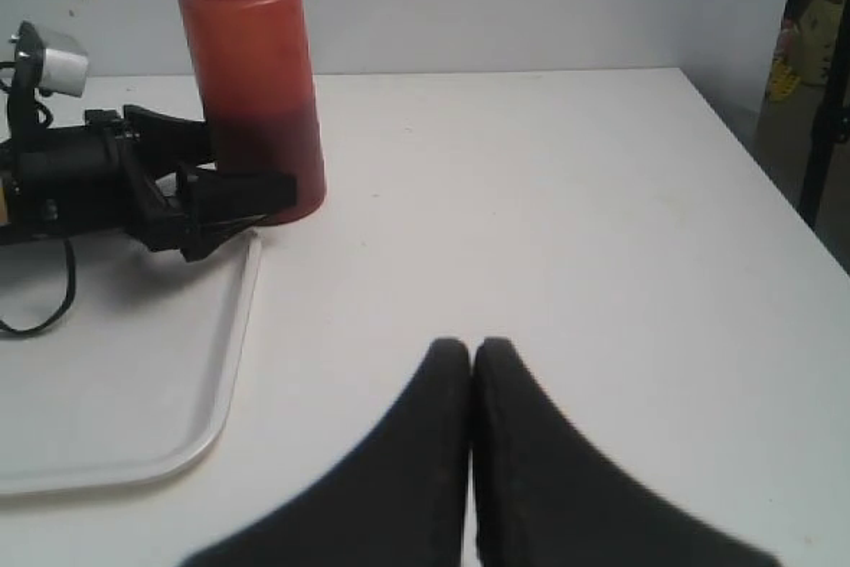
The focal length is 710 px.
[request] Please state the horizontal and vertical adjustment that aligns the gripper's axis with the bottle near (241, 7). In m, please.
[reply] 0.126 left, then 0.049 up
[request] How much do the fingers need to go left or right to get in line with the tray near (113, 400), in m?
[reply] 0.167 left
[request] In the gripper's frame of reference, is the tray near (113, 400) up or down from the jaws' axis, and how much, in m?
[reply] 0.125 down
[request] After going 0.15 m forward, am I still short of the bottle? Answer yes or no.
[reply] Yes
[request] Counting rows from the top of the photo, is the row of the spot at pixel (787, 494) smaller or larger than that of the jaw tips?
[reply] Larger
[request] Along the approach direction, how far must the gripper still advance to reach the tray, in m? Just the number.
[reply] 0.196
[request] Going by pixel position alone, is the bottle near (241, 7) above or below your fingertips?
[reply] Above
